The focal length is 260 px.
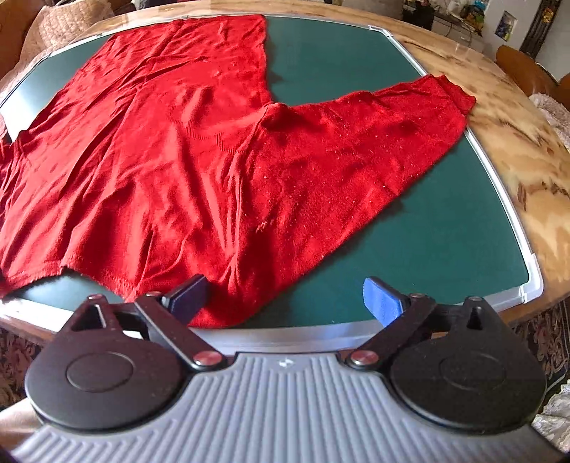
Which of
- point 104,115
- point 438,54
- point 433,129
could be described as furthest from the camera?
point 438,54

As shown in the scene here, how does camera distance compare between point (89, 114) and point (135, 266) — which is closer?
point (135, 266)

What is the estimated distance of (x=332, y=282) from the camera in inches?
6.59

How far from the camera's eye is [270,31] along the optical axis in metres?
0.371

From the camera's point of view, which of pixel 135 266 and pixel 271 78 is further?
pixel 271 78

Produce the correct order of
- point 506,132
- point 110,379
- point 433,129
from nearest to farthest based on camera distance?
1. point 110,379
2. point 433,129
3. point 506,132

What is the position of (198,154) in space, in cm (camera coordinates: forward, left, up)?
(20.5, 7.3, 5.4)

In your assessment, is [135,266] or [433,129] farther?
[433,129]

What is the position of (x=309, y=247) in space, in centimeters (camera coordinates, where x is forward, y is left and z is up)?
(17.5, -1.4, -1.8)

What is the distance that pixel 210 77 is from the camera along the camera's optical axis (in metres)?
0.270

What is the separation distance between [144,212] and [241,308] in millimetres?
100

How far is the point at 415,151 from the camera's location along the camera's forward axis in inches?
9.43

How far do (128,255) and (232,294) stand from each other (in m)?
0.080

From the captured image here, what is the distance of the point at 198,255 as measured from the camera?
0.160 m

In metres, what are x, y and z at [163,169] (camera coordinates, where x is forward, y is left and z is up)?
(0.195, 0.100, 0.041)

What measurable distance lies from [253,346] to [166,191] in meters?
0.127

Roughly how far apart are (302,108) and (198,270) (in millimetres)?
182

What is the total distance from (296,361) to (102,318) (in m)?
0.064

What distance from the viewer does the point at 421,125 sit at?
0.870 ft

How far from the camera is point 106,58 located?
30.6 centimetres

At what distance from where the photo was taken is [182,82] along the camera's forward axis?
0.868 ft

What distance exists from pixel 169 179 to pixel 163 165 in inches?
0.68

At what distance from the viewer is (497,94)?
1.458 feet
